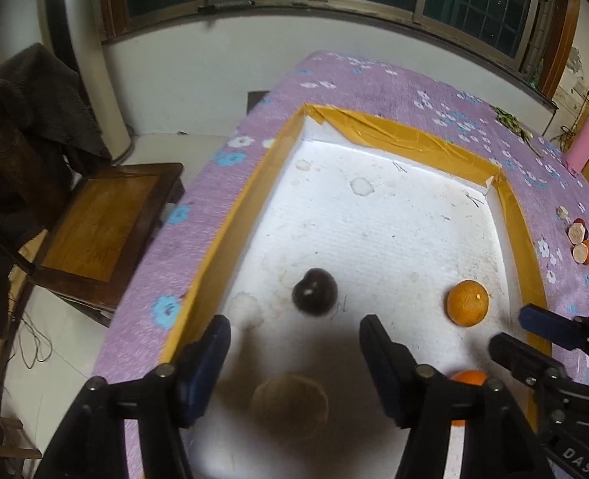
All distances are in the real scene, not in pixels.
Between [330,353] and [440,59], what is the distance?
132.8 cm

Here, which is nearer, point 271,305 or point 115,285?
point 271,305

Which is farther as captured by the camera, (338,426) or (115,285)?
(115,285)

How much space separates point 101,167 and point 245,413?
0.858m

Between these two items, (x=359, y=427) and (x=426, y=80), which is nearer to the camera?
(x=359, y=427)

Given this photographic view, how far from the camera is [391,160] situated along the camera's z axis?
0.244m

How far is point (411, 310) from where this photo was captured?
15.3 centimetres

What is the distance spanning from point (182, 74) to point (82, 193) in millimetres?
1013

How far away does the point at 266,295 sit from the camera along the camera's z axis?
0.507 ft

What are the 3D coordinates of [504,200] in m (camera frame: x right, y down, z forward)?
(0.212, -0.043, 0.193)

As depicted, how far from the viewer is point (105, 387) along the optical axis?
0.057 m

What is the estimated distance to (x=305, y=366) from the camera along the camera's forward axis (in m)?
0.131

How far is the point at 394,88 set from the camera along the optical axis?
0.366 metres

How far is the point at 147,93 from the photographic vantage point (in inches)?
50.76

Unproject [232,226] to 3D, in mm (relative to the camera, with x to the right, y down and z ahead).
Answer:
(-34, -7, 140)

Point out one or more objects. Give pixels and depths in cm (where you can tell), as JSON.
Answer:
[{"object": "wooden chair", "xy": [101, 224], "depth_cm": 51.3}, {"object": "dark purple round fruit", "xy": [314, 291], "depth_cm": 13.8}, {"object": "yellow-rimmed tray", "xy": [381, 136], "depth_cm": 23.2}, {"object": "pink bottle", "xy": [586, 144]}]

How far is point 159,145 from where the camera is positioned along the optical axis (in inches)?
58.55

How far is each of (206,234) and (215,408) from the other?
0.115m
